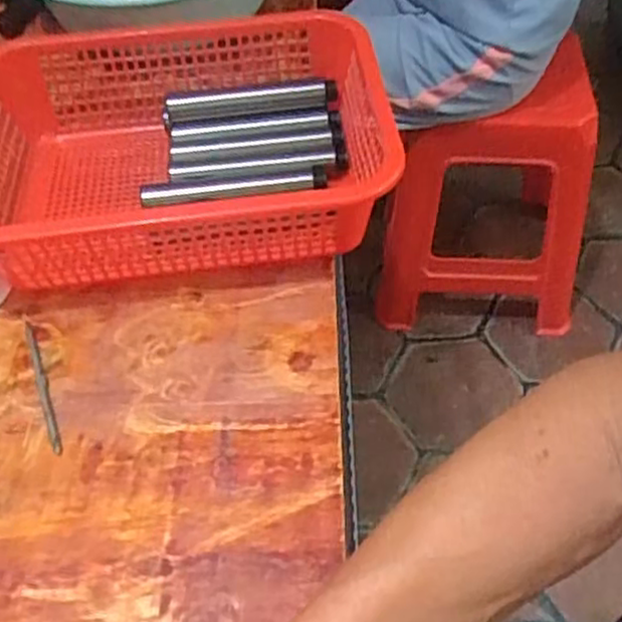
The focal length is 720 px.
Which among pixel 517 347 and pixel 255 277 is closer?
pixel 255 277

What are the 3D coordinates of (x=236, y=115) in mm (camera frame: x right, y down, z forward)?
(-66, -174, 636)

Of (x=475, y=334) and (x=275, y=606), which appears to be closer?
(x=275, y=606)

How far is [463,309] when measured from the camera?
52.45 inches

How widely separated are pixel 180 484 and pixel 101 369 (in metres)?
0.110

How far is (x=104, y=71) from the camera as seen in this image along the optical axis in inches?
25.13

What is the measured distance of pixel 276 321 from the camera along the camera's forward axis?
1.754ft

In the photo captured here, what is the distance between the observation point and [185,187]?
0.590m

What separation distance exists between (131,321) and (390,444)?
706mm

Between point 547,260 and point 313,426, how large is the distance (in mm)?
847

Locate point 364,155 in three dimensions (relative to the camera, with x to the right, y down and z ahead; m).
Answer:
(0.043, -0.125, 0.571)

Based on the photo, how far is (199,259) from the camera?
1.814 ft

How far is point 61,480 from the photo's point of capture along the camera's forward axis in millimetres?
465

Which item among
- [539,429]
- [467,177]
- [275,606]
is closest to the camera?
[539,429]

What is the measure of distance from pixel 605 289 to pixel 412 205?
18.34 inches

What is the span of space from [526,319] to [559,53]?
0.471 m

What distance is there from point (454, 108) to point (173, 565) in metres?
0.736

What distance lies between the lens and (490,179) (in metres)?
1.371

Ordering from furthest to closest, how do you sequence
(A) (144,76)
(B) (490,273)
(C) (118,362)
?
(B) (490,273) → (A) (144,76) → (C) (118,362)

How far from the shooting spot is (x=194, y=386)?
504mm

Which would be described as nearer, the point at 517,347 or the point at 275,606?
the point at 275,606

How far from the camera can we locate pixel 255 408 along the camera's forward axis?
19.26 inches

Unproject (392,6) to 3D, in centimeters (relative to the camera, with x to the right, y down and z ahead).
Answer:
(11.0, -41.0, 94.9)
